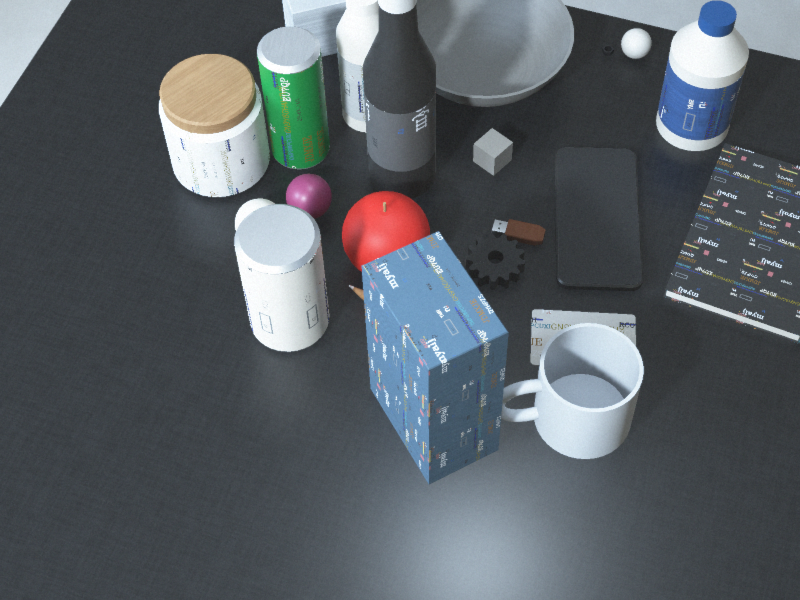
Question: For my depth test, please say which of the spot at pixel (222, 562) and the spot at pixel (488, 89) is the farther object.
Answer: spot at pixel (488, 89)

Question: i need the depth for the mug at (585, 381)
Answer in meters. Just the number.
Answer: 1.13

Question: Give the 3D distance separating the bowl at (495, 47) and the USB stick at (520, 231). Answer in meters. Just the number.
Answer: 0.22

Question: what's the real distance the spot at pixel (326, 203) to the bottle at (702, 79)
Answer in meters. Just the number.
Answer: 0.34

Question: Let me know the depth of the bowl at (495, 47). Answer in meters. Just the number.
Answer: 1.33

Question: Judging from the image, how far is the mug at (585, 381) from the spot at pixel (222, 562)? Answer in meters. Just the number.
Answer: 0.32

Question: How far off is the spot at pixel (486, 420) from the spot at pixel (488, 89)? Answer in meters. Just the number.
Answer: 0.38

